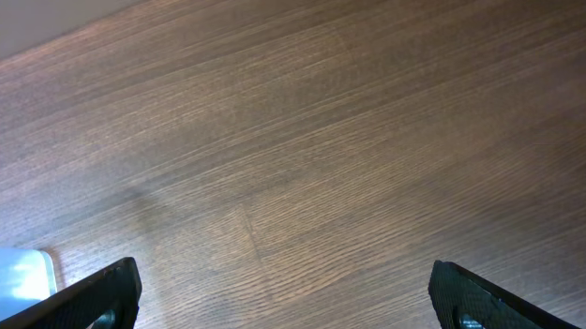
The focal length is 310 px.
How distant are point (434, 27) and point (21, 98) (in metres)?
0.48

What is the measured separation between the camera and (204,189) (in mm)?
307

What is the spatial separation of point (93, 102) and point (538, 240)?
477 millimetres

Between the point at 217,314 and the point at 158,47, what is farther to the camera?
the point at 158,47

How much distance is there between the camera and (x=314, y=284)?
10.87 inches

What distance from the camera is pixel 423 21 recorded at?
0.35 meters

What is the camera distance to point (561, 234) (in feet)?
0.91

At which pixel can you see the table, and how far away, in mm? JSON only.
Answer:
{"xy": [306, 155], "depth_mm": 311}

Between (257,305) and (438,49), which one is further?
(438,49)

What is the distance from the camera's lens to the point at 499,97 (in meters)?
0.32

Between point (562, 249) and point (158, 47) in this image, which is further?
point (158, 47)

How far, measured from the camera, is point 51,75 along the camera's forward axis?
14.01 inches

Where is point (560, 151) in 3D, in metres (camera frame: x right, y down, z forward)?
(0.264, -0.013, 0.297)

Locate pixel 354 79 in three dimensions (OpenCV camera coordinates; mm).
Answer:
(68, -93, 332)

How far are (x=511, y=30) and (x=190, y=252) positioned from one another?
1.378 feet

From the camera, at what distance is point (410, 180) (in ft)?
0.98

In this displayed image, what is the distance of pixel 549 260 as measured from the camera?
10.67 inches

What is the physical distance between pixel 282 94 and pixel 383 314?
23.7 cm
